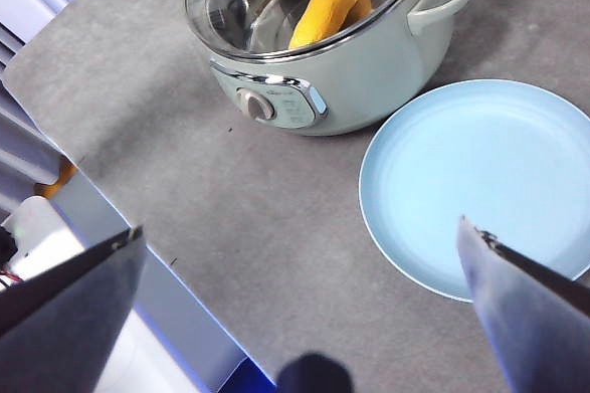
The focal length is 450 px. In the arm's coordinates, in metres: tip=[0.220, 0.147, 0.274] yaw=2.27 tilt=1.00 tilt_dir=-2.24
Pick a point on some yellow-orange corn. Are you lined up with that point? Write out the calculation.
Yellow-orange corn: at (327, 3)
Spot straight below the gripper: (404, 375)
Offset right in the image ≈ -0.029 m
Offset up in the image ≈ 0.316 m
Image right, in the arm's axes = (cos(yaw), sin(yaw)) = (cos(2.27), sin(2.27)) = (-0.644, 0.765)
Image up, in the arm's axes = (-sin(yaw), cos(yaw)) = (-0.765, -0.644)
Move = offset right · image right + offset up · image up = -0.029 · (-0.644, 0.765) + 0.316 · (-0.765, -0.644) = (-0.223, -0.226) m
Goal = tip + move = (0.220, 0.147) + (-0.223, -0.226) = (-0.003, -0.079) m
Length of the move = √((-0.223)² + (-0.226)²) = 0.317 m
Lined up (within 0.02 m)? 0.317 ≥ 0.02, so no
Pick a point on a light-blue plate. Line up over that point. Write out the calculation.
Light-blue plate: at (489, 182)
Spot straight below the gripper: (404, 375)
Offset right in the image ≈ 0.089 m
Offset up in the image ≈ 0.145 m
Image right, in the arm's axes = (cos(yaw), sin(yaw)) = (cos(2.27), sin(2.27)) = (-0.644, 0.765)
Image up, in the arm's axes = (-sin(yaw), cos(yaw)) = (-0.765, -0.644)
Move = offset right · image right + offset up · image up = 0.089 · (-0.644, 0.765) + 0.145 · (-0.765, -0.644) = (-0.168, -0.025) m
Goal = tip + move = (0.220, 0.147) + (-0.168, -0.025) = (0.052, 0.122) m
Length of the move = √((-0.168)² + (-0.025)²) = 0.170 m
Already lined up (within 0.02 m)? 0.170 ≥ 0.02, so no
